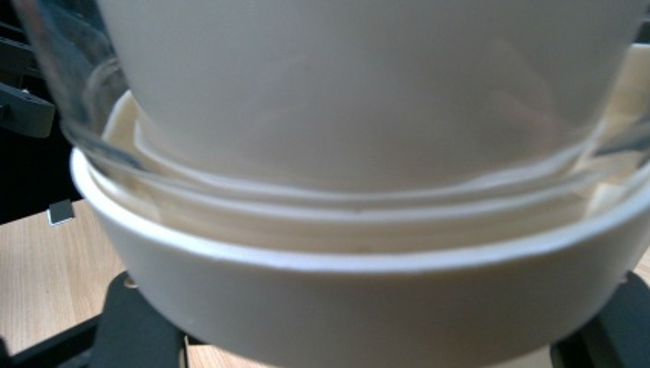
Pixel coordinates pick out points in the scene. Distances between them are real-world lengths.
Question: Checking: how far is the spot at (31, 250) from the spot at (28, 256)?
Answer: Around 1.1 centimeters

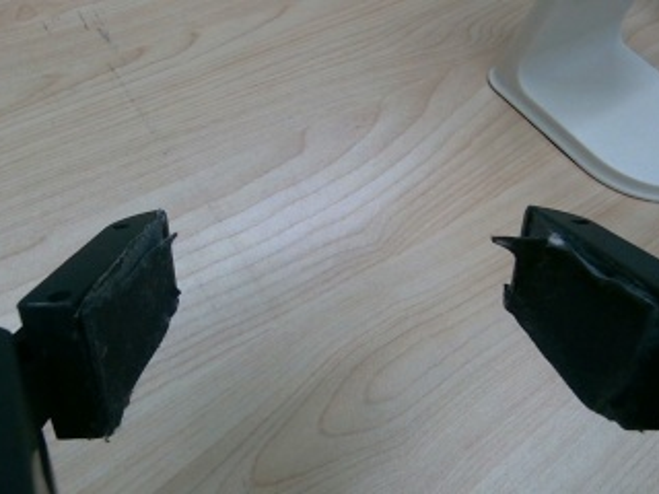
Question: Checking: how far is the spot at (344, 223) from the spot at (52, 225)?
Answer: Around 13.1 centimeters

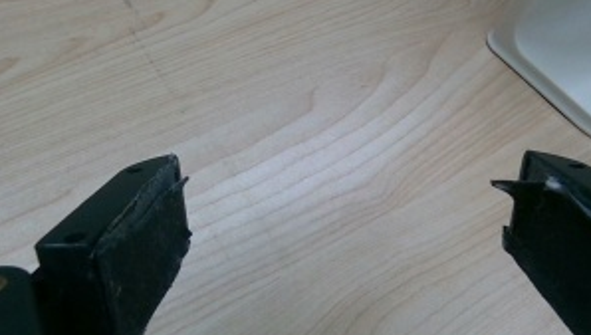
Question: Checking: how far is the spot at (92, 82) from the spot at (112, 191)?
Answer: Around 17.6 centimeters

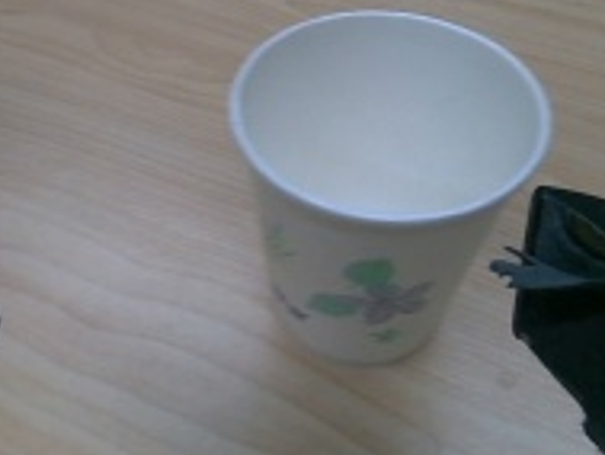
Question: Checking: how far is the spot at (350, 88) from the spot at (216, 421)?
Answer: Around 10.1 centimeters

